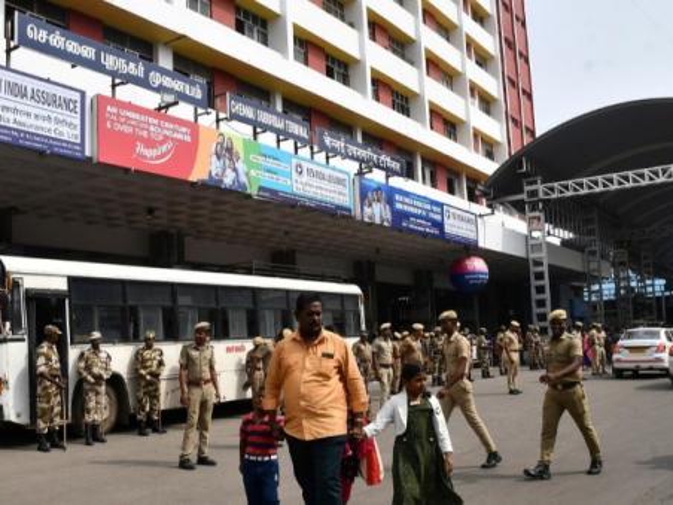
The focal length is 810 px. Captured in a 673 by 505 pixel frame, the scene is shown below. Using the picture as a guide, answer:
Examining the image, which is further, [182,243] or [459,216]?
[459,216]

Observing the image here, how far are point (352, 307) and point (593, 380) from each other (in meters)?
7.36

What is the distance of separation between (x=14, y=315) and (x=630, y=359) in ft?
52.6

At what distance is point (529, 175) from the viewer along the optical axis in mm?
35400

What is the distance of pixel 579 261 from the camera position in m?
43.0

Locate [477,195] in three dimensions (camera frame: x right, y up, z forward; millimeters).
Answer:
(6436, 2588, 36885)

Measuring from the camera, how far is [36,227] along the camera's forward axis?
66.6 ft

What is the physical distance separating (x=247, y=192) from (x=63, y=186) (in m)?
4.05

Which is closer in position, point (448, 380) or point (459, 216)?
point (448, 380)

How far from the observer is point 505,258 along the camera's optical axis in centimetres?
3631

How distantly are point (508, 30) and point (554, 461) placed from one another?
145 feet

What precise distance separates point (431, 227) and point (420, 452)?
22051 millimetres

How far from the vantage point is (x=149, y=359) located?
13.2 metres

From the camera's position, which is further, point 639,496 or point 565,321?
point 565,321

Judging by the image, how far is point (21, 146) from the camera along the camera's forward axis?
13.9m

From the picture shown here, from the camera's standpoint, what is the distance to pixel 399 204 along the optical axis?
25.6 m

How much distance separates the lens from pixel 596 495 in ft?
23.9

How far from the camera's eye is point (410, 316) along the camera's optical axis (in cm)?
3850

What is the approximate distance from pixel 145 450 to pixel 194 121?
9.33 metres

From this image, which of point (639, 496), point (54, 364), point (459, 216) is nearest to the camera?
point (639, 496)

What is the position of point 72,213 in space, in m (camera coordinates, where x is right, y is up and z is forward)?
(-6.63, 0.97, 20.31)

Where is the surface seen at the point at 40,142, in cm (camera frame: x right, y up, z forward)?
(-516, 192, 1414)

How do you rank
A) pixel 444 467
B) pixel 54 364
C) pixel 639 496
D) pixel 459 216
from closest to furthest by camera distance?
pixel 444 467
pixel 639 496
pixel 54 364
pixel 459 216
